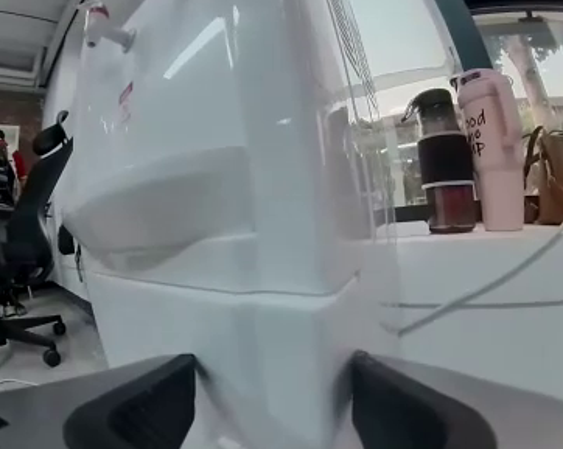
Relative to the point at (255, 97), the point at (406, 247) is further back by 21 centimeters.
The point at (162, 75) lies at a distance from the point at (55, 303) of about 211 centimeters.
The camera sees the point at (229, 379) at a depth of 9 centimeters.
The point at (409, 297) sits 29 centimeters from the camera.
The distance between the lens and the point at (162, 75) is 13 centimeters.
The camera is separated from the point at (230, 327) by 9 centimeters.
